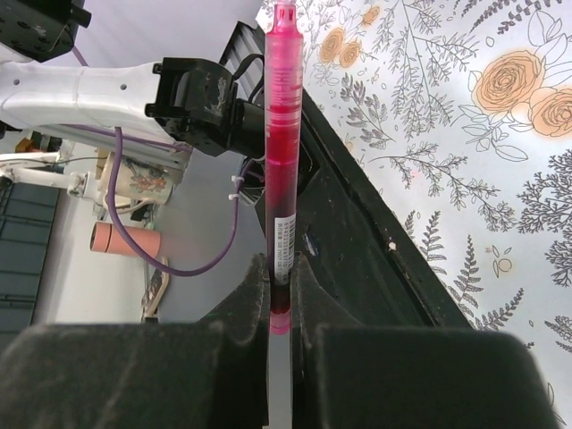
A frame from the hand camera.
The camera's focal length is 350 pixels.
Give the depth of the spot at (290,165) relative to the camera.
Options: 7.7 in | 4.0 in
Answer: 4.0 in
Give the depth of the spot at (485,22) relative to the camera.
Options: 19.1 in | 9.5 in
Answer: 9.5 in
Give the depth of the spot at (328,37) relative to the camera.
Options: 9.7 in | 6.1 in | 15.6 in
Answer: 15.6 in
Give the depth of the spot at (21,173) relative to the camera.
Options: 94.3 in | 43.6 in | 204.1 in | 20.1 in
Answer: 43.6 in
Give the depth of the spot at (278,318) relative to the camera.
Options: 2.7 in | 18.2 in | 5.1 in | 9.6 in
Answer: 5.1 in
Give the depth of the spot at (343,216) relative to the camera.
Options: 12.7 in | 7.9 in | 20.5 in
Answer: 12.7 in
